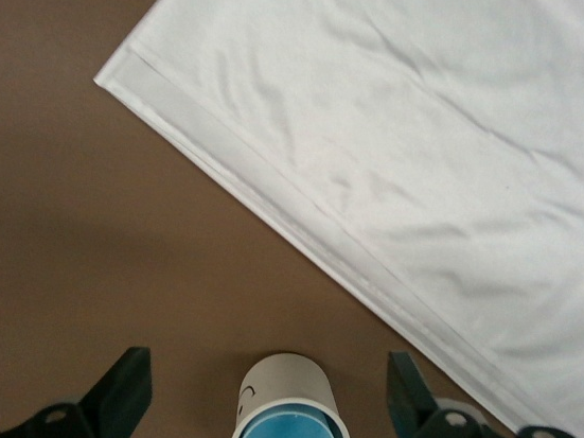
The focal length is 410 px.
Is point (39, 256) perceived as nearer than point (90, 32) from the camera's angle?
No

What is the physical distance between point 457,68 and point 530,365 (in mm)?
302

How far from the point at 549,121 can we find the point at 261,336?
33.5 centimetres

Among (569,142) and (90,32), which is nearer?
(90,32)

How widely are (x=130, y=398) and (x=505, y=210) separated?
14.29 inches

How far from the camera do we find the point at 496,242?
389mm

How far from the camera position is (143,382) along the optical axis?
146 millimetres

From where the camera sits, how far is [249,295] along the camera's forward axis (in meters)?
0.38

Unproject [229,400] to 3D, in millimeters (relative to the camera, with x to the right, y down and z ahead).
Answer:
(-60, 175, 397)

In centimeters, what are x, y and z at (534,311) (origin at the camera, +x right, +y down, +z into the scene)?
(24.1, 9.2, 40.4)

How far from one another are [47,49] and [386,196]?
1.036ft

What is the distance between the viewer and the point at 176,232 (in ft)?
1.21

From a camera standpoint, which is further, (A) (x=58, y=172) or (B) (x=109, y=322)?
(B) (x=109, y=322)

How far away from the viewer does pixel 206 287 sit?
14.90 inches

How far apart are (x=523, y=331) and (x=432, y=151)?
0.20 m

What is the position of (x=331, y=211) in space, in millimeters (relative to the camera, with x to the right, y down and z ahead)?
(35, -7, 372)

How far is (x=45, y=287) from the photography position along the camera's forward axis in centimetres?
36.8

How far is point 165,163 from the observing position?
14.15 inches

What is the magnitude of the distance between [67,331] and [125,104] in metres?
0.21

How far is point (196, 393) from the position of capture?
0.39m

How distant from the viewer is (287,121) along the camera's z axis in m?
0.36
